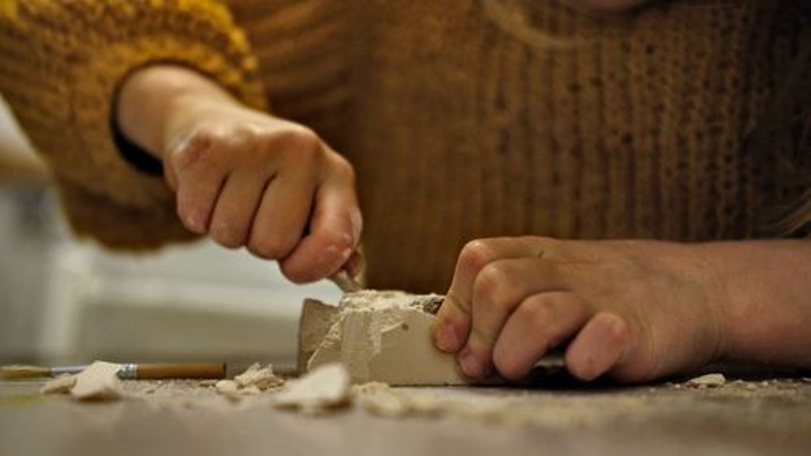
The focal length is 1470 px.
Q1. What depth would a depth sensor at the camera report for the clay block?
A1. Its depth is about 0.618 meters.

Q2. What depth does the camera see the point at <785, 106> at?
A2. I'd estimate 0.757 meters.

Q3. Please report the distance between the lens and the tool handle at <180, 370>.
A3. That's 0.648 meters.

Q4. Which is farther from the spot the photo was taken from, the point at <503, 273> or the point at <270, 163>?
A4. The point at <270, 163> is more distant.

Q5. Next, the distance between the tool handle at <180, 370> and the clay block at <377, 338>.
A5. About 0.093 meters apart.

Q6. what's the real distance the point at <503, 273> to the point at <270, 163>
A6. Around 0.155 meters, point to point.

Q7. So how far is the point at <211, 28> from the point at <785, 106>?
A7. Estimated: 0.343 meters.

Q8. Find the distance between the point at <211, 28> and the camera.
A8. 0.887 meters.

